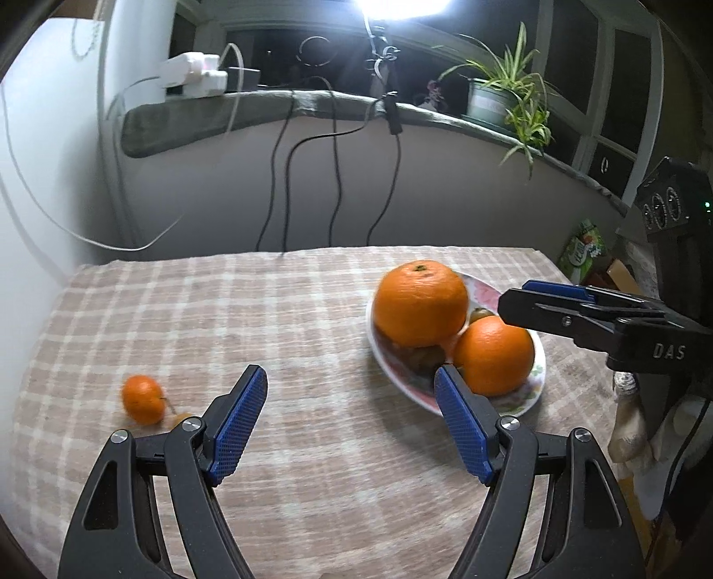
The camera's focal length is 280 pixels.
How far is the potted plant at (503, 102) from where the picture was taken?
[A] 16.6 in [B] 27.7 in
A
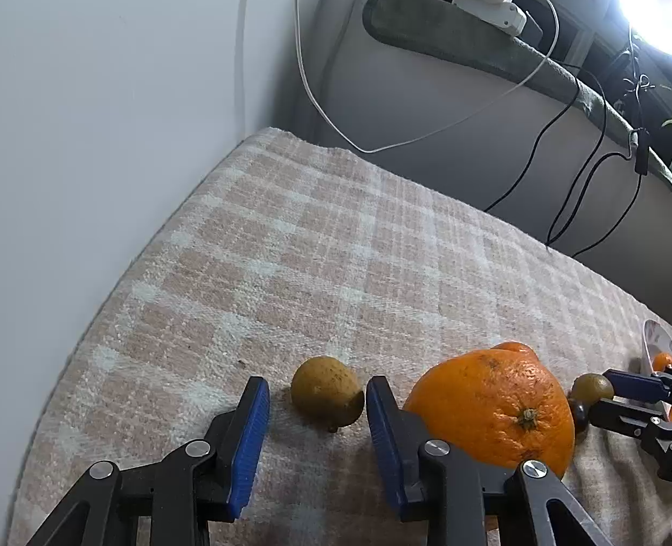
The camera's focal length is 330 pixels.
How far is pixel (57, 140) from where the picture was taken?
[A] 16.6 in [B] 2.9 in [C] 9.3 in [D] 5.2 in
B
